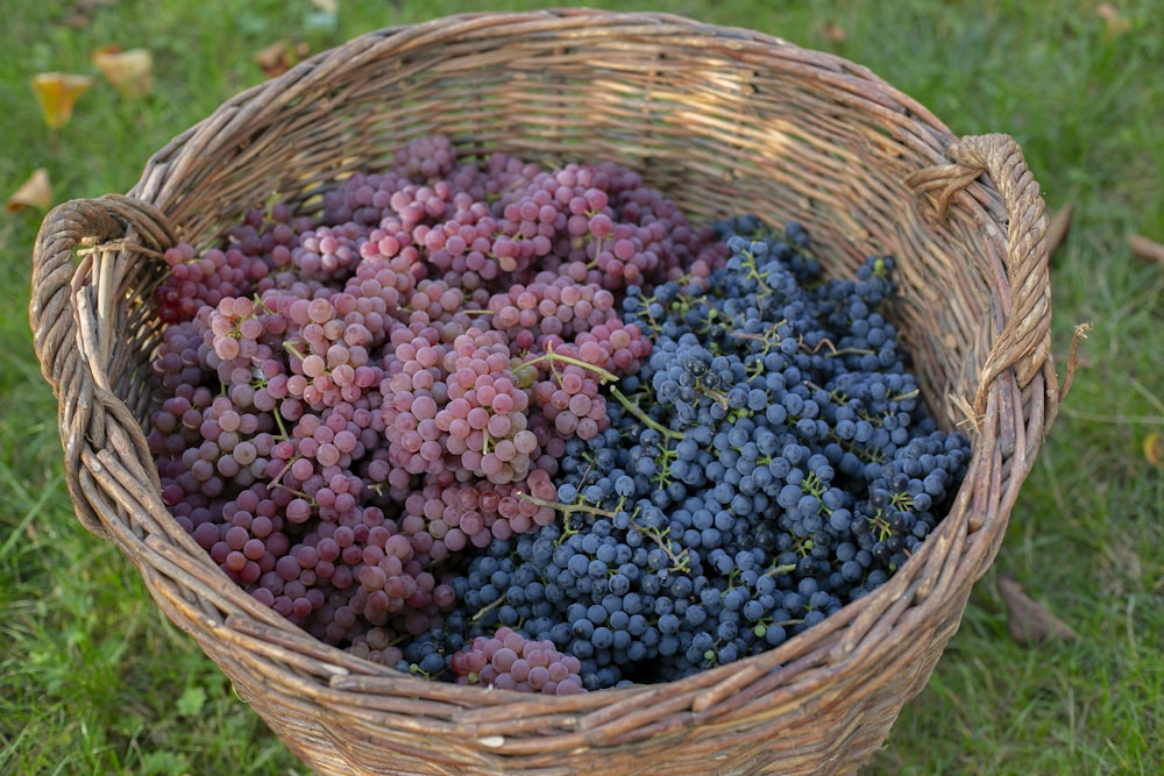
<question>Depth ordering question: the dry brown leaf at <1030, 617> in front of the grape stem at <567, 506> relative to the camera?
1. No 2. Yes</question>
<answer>1</answer>
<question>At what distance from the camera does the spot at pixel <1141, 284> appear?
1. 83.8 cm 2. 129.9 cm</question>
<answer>2</answer>
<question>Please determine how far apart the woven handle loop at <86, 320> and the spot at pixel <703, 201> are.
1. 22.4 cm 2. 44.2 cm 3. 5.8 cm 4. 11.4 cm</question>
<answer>2</answer>
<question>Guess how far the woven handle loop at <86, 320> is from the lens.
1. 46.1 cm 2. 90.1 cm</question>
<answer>2</answer>
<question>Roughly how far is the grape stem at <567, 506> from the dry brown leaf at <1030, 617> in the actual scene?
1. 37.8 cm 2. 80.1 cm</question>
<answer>1</answer>
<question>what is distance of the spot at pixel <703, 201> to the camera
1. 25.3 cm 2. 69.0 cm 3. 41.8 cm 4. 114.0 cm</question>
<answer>4</answer>
